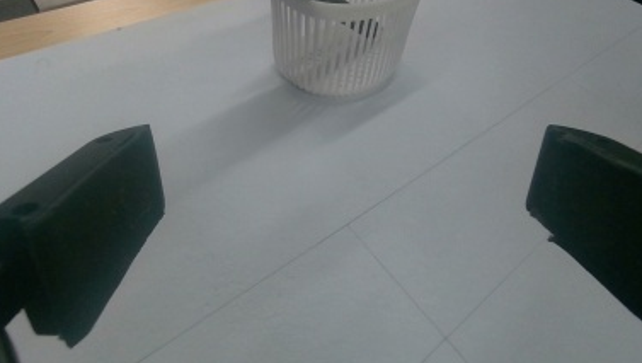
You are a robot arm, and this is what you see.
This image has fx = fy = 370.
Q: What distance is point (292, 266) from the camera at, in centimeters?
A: Roughly 23.8cm
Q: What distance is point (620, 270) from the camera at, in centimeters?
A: Roughly 6.8cm
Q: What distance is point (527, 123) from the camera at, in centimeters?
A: Roughly 33.6cm
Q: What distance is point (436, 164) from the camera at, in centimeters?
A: Roughly 29.8cm
